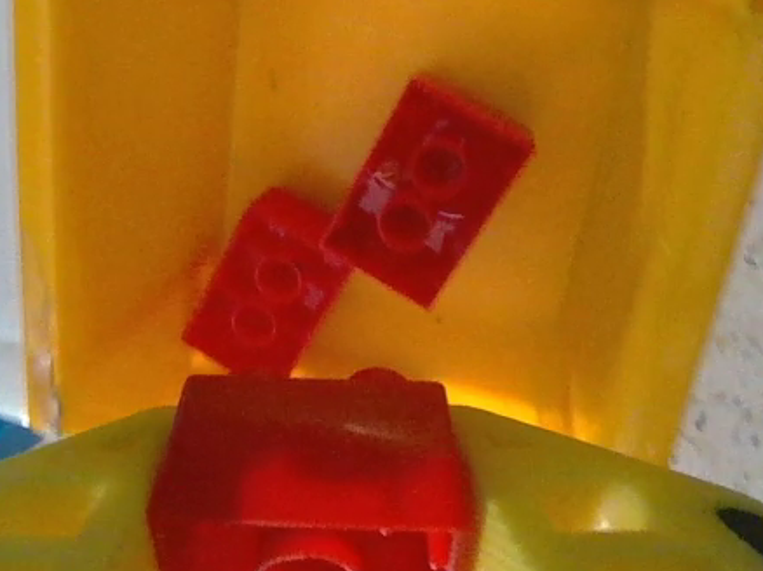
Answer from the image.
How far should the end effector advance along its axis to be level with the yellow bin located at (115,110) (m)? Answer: 0.064
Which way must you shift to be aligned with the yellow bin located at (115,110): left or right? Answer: left
